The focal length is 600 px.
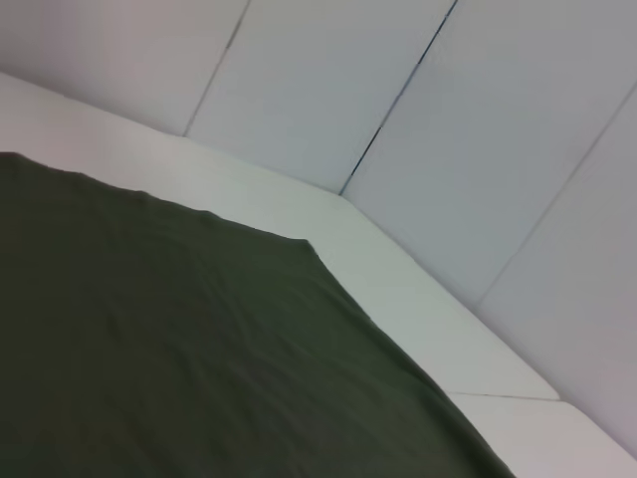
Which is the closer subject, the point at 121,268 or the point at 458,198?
the point at 121,268

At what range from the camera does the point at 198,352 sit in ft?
1.500

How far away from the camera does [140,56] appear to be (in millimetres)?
869

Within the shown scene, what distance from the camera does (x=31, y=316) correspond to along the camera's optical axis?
39.1 centimetres

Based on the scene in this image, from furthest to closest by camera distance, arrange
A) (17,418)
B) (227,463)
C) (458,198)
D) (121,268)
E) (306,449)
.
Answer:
(458,198)
(121,268)
(306,449)
(227,463)
(17,418)

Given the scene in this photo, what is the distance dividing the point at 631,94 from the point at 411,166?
0.383m

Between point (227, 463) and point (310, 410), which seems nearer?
point (227, 463)

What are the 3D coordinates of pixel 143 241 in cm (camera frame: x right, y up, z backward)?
(-15.8, 0.2, -57.2)

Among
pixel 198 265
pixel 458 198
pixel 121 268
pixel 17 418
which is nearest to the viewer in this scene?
pixel 17 418

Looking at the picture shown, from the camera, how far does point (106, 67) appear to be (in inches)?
33.59

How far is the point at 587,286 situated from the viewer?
2.919 ft

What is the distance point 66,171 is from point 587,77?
0.776 meters

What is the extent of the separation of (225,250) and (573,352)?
54.5 cm

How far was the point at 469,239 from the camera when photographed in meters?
1.040

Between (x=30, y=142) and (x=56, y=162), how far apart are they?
0.039 metres

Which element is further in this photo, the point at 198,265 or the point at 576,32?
the point at 576,32

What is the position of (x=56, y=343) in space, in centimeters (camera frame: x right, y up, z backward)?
(-15.9, -6.2, -38.0)

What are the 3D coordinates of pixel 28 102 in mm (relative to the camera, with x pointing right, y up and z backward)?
(-345, 172, -744)

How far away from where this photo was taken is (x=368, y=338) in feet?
2.171

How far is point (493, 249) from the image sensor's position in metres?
1.005

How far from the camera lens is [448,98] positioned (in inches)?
44.08

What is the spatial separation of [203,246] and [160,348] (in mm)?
215

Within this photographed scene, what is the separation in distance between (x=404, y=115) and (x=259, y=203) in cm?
43.3
